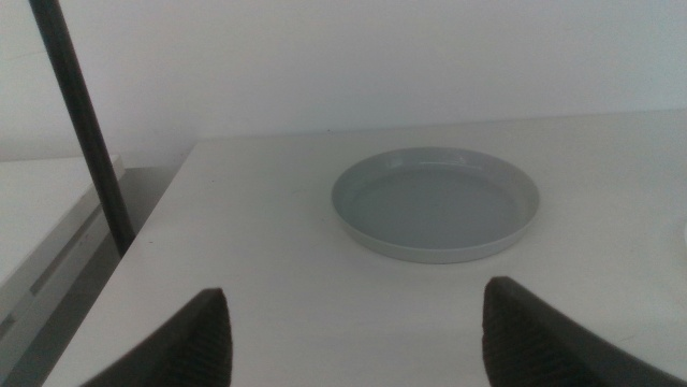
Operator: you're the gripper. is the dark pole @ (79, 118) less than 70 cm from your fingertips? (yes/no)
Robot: yes
